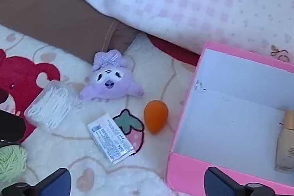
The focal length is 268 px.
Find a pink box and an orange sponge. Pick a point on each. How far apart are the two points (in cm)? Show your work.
Pink box: at (189, 176), depth: about 31.8 cm
Orange sponge: at (156, 116), depth: about 41.9 cm
Gap across the image: about 8.0 cm
Depth gap = 41.9 - 31.8 = 10.1 cm
Distance = sqrt(gap across the image^2 + depth gap^2) = sqrt(8.0^2 + 10.1^2) = 12.9 cm
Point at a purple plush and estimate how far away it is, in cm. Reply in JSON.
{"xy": [109, 81], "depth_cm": 45.5}
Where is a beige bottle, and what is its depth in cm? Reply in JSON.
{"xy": [287, 142], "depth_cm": 37.0}
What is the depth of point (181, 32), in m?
0.465
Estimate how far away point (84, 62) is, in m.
0.528
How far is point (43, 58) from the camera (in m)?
0.537
